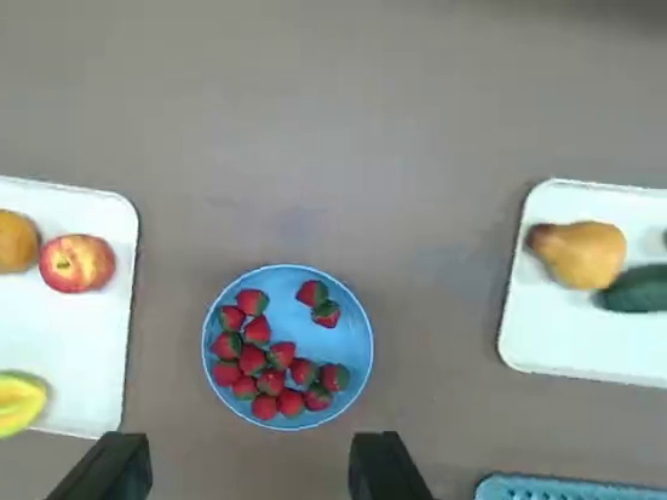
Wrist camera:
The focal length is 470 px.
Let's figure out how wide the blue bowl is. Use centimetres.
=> 19.8
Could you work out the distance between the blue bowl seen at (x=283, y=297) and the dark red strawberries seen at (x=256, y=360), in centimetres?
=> 8.0
